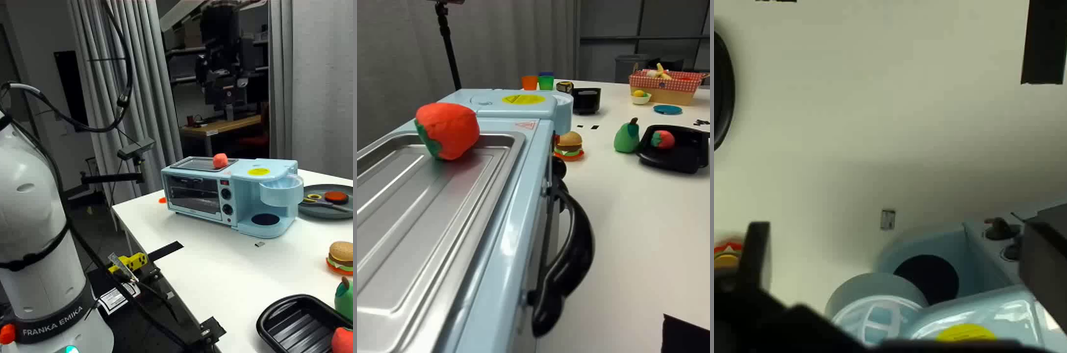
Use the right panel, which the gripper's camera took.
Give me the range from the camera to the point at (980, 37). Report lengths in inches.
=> 22.9 inches, roughly.
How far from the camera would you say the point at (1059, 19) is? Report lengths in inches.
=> Its depth is about 23.2 inches.
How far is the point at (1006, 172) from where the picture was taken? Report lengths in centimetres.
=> I'd estimate 62.4 centimetres.
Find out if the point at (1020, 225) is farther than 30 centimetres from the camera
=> Yep.
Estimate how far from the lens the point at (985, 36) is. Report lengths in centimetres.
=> It's about 58.1 centimetres away.
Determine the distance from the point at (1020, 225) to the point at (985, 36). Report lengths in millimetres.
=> I get 224 millimetres.
